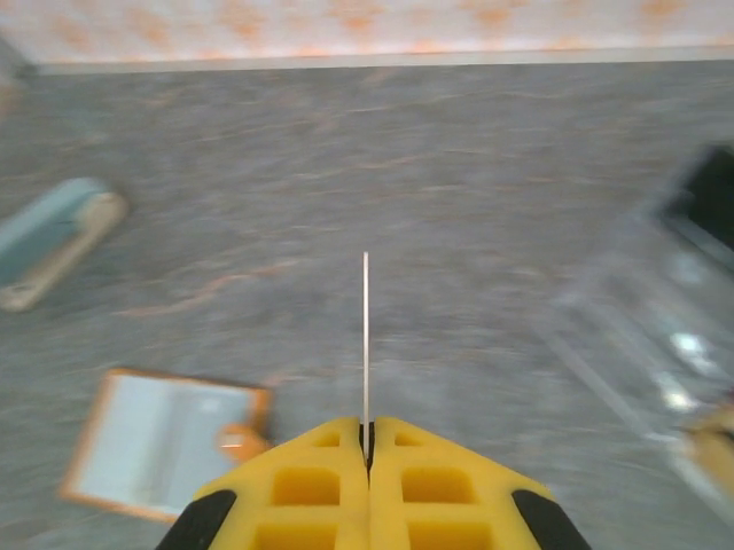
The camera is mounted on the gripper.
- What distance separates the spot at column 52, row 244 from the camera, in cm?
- The camera is 44.1 centimeters from the spot at column 52, row 244.
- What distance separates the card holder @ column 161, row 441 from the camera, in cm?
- The camera is 35.0 centimeters from the card holder @ column 161, row 441.
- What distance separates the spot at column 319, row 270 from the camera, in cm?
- The camera is 39.0 centimeters from the spot at column 319, row 270.
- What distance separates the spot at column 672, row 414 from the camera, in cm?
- The camera is 28.0 centimeters from the spot at column 672, row 414.
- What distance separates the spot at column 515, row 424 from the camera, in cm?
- The camera is 30.1 centimeters from the spot at column 515, row 424.
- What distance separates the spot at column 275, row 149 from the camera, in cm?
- The camera is 46.4 centimeters from the spot at column 275, row 149.
